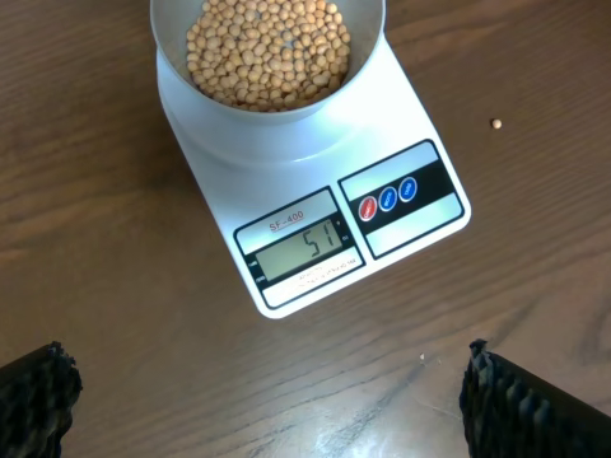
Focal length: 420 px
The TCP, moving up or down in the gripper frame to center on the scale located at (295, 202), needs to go 3cm down.
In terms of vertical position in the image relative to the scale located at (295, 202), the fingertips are further down.
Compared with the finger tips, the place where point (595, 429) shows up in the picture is lower.
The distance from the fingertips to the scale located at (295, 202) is 17cm.
